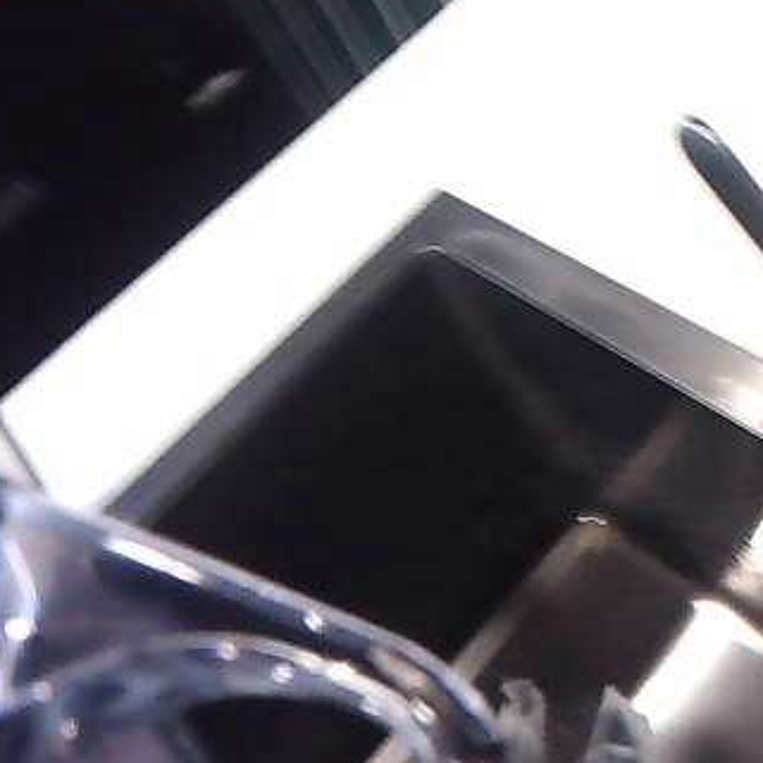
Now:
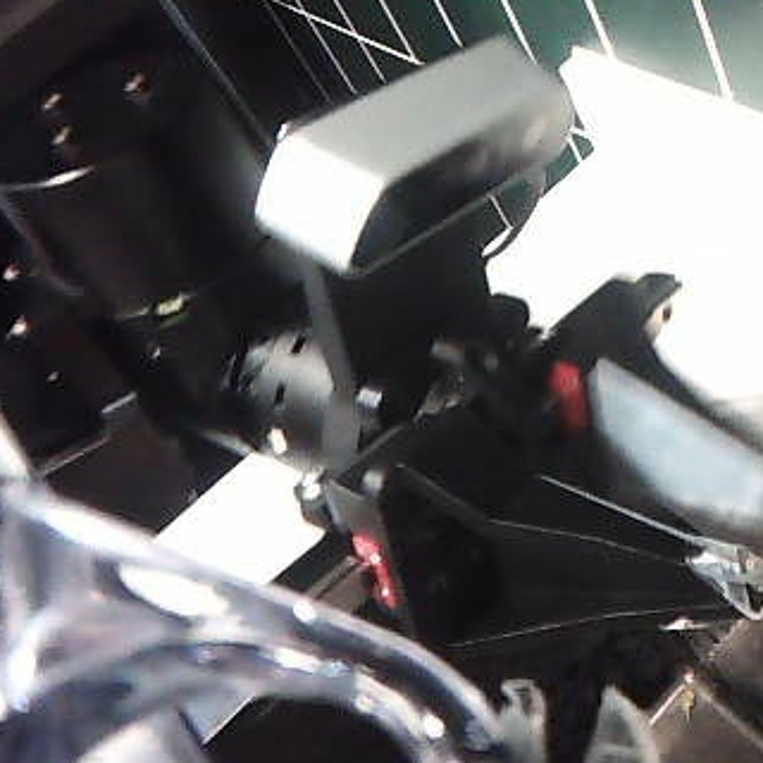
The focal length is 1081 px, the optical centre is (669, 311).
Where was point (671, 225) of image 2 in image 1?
[552, 60]
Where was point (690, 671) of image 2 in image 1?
[594, 512]
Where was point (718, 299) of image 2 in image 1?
[602, 126]
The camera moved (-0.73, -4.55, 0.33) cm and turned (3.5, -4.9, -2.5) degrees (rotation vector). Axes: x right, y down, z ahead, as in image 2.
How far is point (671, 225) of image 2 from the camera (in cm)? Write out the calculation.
Match in image 1: (552, 60)
Lens distortion: small
Without the rotation = (552, 60) rotated by (-3.5, 4.9, 2.5) degrees = (655, 127)
Shift in y = 127 - 225 = -98 px
Pixels from centre = 127 - 311 = -184 px
Depth = (focal length * move down - pixels from centre * move ahead) / shift = (1081 * (-4.55) - (-184) * 0.33) / (-98) = (-4918.55 - (-60.72)) / (-98) = -4857.83 / (-98) = 49.6 cm
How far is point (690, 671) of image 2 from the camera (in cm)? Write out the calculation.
Match in image 1: (594, 512)
Lens distortion: small
Without the rotation = (594, 512) rotated by (-3.5, 4.9, 2.5) degrees = (676, 579)
Shift in y = 579 - 671 = -92 px
Pixels from centre = 579 - 311 = 268 px
Depth = (focal length * move down - pixels from centre * move ahead) / shift = (1081 * (-4.55) - 268 * 0.33) / (-92) = (-4918.55 - 88.44) / (-92) = -5006.99 / (-92) = 54.4 cm
